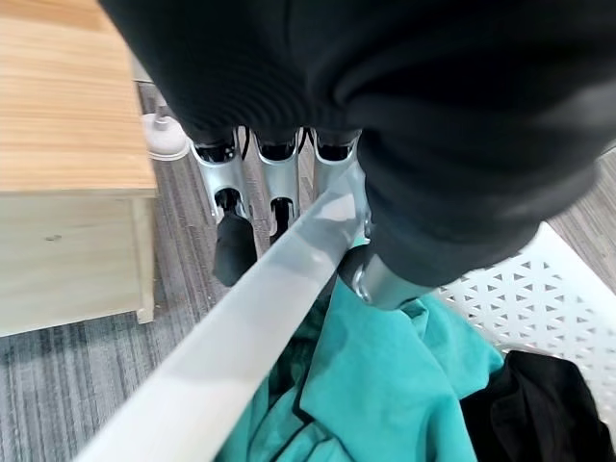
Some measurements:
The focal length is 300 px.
which is nearer, pixel (x=294, y=410) or pixel (x=243, y=122)
Return JSON.
=> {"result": "pixel (x=243, y=122)"}
distance from camera to pixel (x=309, y=108), in millimeters? Return JSON.
=> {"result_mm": 73}
Estimate, in the real 3D scene, the distance from pixel (x=309, y=108) to pixel (x=243, y=122). Measure in millimeters. Return JSON.
=> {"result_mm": 22}
What's the distance to pixel (x=485, y=264) from the camera position, in millimeters? Return JSON.
=> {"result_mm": 72}
what depth is pixel (x=207, y=103) at
Measure in millimeters. Return JSON.
=> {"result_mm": 78}
